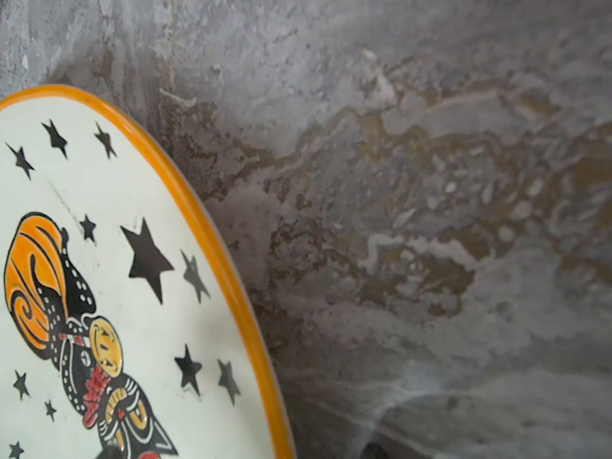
Operator: what is distance of the spot at (439, 368) to the camera
Report lengths in cm. Roughly is fine. Spell it out.
Robot: Nine centimetres.
Operator: which one closer to camera, the spot at (437, 168) or the spot at (239, 97)?
Robot: The spot at (437, 168).
Operator: please estimate depth for the spot at (411, 319)
Report lengths in cm. Roughly is fine. Spell it out.
Robot: Nine centimetres.
Operator: What's the depth of the spot at (361, 51) in this frame? Report lengths in cm. Roughly is fine. Spell it out.
Robot: Nine centimetres.
Operator: How far is the spot at (334, 259) from where the picture was taken? Report lengths in cm. Roughly is fine. Spell it out.
Robot: Ten centimetres.
Operator: The spot at (437, 168) and the spot at (439, 368): distance? Report lengths in cm. Roughly is fine. Spell it out.
Robot: Four centimetres.
